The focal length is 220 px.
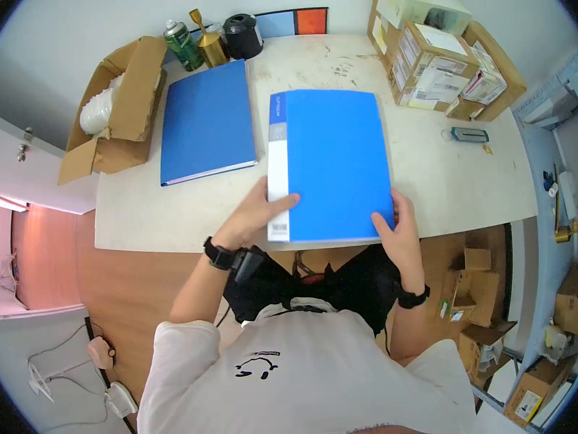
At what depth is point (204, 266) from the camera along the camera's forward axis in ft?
1.10

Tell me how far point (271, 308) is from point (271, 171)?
1.153 feet

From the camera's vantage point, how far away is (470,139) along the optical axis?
0.39 m

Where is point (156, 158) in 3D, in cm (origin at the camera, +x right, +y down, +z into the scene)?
(-32.0, -13.7, 44.9)

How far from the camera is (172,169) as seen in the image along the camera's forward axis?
0.44 meters

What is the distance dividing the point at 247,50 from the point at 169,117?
0.920 feet

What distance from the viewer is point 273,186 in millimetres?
387

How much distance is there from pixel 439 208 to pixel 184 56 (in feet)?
2.43

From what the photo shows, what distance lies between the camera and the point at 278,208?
1.221 ft

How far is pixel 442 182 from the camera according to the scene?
39.3 centimetres

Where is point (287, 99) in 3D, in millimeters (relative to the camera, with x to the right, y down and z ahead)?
(-2, -246, 419)

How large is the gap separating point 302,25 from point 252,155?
1.525ft

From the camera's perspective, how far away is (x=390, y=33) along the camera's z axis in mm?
347

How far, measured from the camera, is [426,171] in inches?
15.94

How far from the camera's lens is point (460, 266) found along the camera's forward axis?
87.9 cm

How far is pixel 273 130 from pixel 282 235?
20.3 cm

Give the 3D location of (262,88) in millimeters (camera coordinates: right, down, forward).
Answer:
(-66, -310, 471)

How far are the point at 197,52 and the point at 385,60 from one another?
51.0 centimetres
